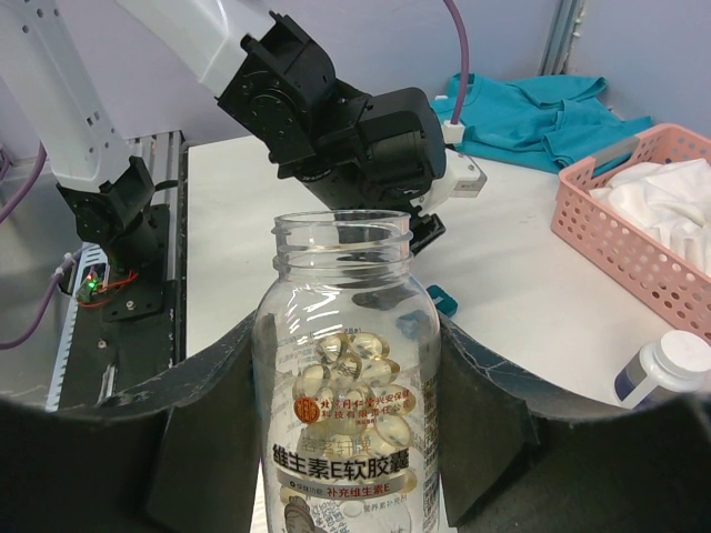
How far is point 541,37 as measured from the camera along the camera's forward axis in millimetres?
813

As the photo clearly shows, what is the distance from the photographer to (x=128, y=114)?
73.9 centimetres

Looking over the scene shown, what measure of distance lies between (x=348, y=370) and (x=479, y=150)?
0.64 metres

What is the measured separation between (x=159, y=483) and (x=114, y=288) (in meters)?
0.54

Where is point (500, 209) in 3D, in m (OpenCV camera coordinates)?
(0.199, -0.080, 0.593)

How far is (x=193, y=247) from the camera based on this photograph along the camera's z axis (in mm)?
582

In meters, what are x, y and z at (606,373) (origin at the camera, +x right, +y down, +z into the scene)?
(0.251, 0.106, 0.430)

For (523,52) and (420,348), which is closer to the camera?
(420,348)

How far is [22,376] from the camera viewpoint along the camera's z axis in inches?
18.21

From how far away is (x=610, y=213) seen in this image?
0.46m

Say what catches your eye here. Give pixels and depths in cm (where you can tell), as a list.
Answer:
- teal garment (533, 111): 72.0 cm
- clear uncapped bottle (346, 379)
- white pill bottle (667, 368): 35.0 cm
- pink basket (633, 233): 45.0 cm

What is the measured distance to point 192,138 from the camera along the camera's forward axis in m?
0.80

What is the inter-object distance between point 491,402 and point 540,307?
0.45 m

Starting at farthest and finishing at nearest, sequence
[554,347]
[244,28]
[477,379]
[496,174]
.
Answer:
1. [496,174]
2. [554,347]
3. [244,28]
4. [477,379]

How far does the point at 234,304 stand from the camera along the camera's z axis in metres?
0.52

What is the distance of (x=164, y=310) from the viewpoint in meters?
0.51

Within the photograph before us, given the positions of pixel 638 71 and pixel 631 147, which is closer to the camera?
pixel 631 147

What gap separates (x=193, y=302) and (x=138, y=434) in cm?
49.6
